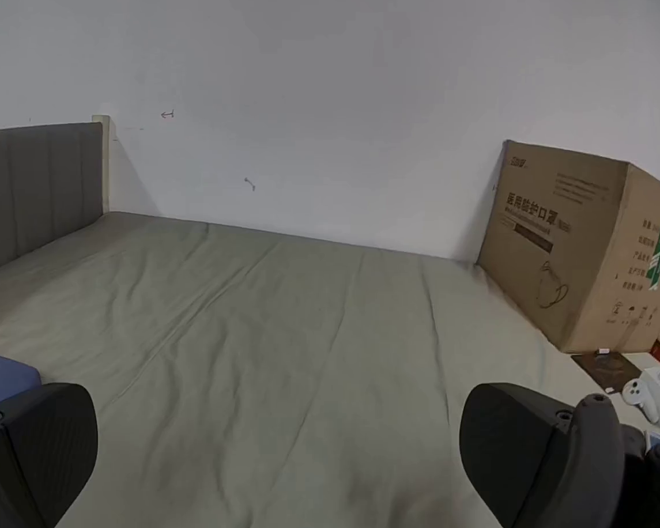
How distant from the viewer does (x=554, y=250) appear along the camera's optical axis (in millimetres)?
821

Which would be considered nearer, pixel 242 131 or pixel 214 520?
pixel 214 520

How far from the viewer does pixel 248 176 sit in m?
1.098

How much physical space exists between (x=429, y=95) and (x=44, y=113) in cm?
155.2

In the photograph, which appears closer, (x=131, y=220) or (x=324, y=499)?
(x=324, y=499)

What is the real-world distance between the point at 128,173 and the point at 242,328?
2.892 ft

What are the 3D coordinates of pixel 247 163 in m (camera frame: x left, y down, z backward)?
(0.284, -0.350, -1.081)

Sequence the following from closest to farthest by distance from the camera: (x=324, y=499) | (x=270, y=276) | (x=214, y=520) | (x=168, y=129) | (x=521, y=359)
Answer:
(x=214, y=520) → (x=324, y=499) → (x=521, y=359) → (x=270, y=276) → (x=168, y=129)

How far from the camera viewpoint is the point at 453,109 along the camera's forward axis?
3.421 feet

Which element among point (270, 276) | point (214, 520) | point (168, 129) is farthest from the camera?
point (168, 129)

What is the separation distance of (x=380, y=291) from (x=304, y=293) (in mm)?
215

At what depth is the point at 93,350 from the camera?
1.445ft

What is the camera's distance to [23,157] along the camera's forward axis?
0.570 meters

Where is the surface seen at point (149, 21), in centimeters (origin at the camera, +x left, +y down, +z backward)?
(62.3, -87.8, -83.1)

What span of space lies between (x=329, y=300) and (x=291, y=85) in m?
0.723

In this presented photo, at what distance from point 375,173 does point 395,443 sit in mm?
905

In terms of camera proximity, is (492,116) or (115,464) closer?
(115,464)

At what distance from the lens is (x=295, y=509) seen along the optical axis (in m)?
0.308

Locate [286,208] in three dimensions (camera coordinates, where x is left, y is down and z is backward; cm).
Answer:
(15.5, -19.7, -115.3)

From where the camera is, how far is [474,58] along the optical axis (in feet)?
3.176

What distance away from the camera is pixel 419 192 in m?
1.159

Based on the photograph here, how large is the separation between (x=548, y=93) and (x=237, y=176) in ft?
4.184

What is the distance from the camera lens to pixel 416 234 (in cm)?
122.1
